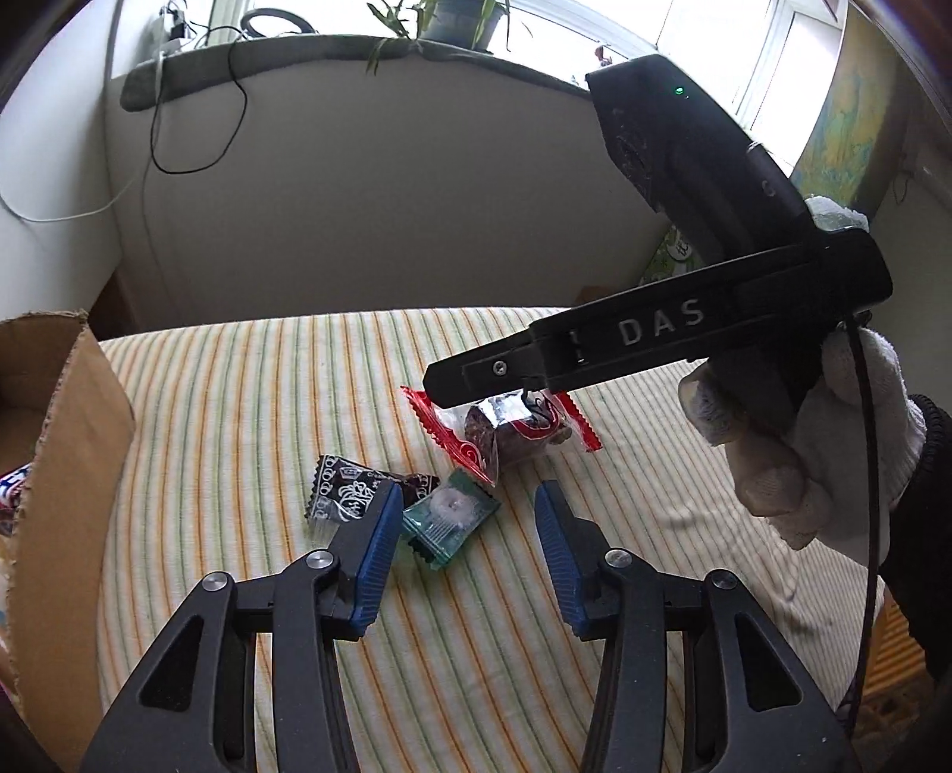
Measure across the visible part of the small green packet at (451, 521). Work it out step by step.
True size: about 2.2 cm
Edge pixels: (424, 497), (467, 536)
Size in the image = sqrt((467 - 424)^2 + (536 - 497)^2) = 58 px
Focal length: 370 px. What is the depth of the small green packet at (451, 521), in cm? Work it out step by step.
Distance = focal length * true size / size in the image = 370 * 2.2 / 58 = 14.0 cm
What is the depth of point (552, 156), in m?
0.514
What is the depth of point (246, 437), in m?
0.141
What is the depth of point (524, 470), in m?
0.170
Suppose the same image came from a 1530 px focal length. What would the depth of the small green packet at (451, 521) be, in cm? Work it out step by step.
Distance = focal length * true size / size in the image = 1530 * 2.2 / 58 = 58.0 cm
